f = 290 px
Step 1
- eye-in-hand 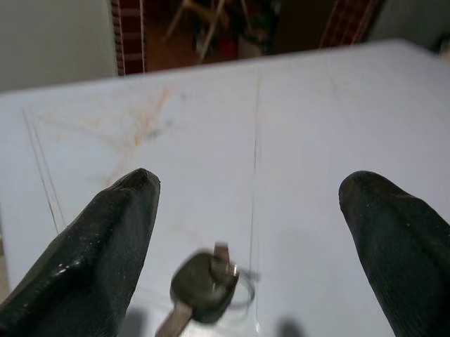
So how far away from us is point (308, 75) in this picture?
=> Around 0.423 m
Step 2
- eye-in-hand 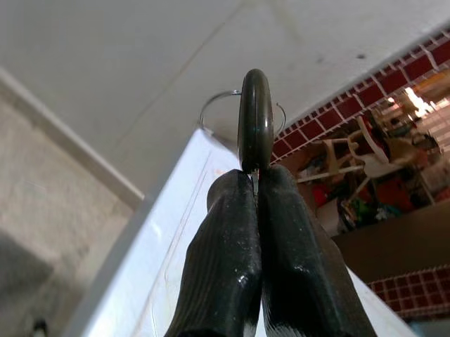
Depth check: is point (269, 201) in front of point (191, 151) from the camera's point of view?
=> Yes
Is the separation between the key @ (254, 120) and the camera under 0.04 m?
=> No
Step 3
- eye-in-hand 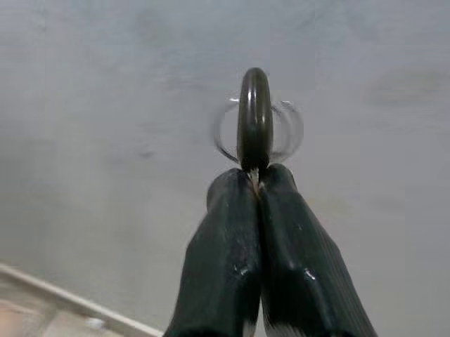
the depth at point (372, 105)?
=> Around 0.336 m
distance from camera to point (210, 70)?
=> Around 0.382 m
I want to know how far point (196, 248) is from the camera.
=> Around 0.063 m
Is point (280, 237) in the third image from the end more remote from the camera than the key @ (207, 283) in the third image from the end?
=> Yes
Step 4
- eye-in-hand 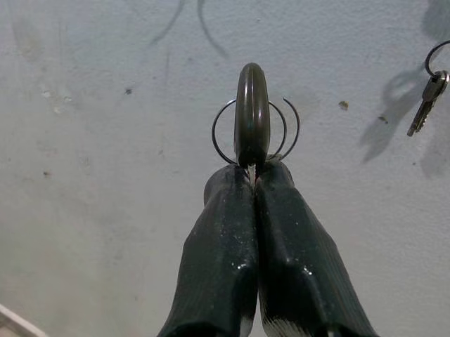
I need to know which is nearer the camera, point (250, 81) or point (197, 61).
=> Point (250, 81)
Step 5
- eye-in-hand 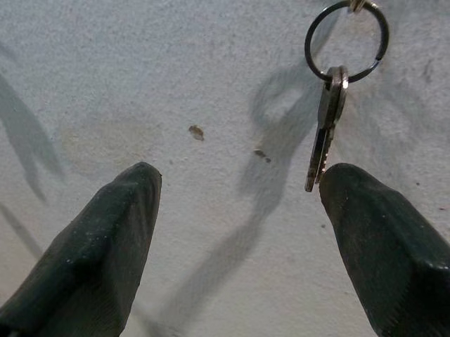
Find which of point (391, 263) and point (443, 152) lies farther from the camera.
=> Point (443, 152)
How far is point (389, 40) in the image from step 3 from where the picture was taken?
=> Around 0.304 m
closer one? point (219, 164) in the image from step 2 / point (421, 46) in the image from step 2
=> Point (219, 164) in the image from step 2
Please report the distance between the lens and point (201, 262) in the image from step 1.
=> Around 0.166 m
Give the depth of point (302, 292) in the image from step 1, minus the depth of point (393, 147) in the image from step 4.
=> -0.061 m
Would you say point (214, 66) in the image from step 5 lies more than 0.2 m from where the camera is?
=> No
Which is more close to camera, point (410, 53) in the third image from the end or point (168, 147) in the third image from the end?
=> Point (410, 53) in the third image from the end
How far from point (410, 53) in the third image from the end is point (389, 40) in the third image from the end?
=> Around 0.026 m
